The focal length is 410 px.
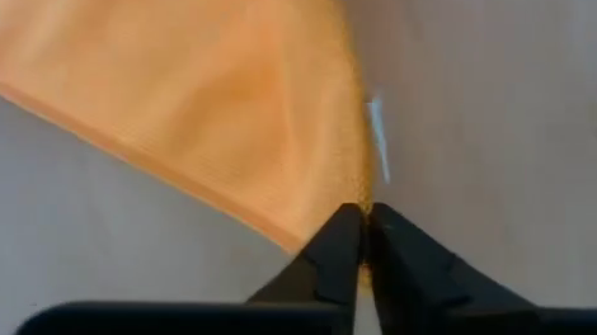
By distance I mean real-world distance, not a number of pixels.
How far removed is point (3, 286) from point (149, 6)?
12.1 centimetres

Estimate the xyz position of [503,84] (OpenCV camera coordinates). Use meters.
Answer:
(0.076, -0.031, 0.146)

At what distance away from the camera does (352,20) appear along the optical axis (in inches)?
6.14

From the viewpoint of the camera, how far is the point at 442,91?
14.9 cm

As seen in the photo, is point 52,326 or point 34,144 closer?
point 52,326

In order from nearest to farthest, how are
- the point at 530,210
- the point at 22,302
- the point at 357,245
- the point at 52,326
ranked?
the point at 52,326, the point at 357,245, the point at 530,210, the point at 22,302

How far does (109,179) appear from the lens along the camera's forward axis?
0.533ft

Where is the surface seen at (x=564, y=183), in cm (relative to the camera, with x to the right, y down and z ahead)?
(9.5, 0.6, 14.0)

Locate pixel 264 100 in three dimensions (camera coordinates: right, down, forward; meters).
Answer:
(-0.012, -0.025, 0.154)

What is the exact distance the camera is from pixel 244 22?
15.7 centimetres

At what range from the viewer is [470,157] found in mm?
146

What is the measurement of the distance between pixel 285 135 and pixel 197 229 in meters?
0.048

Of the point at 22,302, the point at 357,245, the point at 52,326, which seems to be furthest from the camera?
the point at 22,302

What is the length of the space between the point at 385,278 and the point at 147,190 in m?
0.107

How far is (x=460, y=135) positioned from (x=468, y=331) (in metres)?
0.111

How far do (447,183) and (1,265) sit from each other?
0.171 m

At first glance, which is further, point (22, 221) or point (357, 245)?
point (22, 221)

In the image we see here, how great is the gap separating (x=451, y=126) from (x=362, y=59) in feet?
0.137

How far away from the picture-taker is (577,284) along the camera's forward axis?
13.7 cm

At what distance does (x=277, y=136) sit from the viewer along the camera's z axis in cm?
15.2

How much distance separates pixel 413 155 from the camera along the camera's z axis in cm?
14.8

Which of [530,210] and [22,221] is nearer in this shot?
[530,210]

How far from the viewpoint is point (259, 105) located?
0.505 feet
